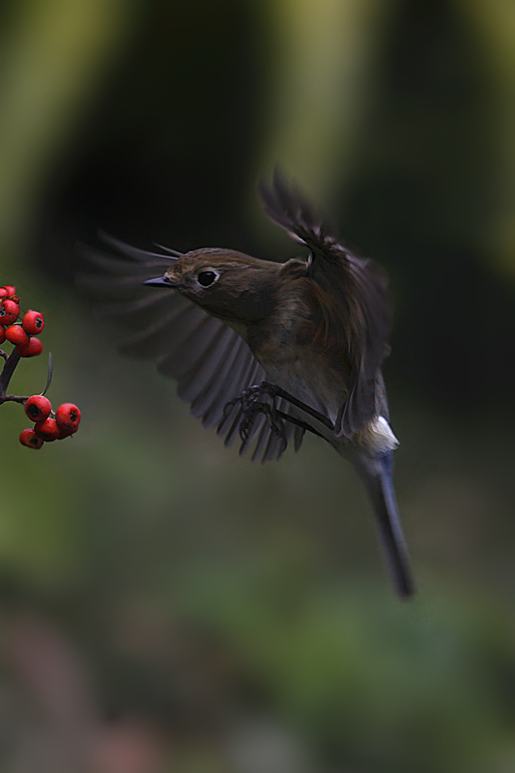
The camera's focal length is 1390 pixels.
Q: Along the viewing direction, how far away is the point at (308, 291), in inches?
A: 16.7
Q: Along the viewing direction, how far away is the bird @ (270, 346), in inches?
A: 16.7
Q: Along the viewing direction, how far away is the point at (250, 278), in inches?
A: 16.2
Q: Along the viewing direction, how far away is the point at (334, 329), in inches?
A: 16.9
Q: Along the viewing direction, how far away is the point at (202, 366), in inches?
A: 18.2
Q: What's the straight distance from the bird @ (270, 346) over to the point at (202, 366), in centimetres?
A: 4.4
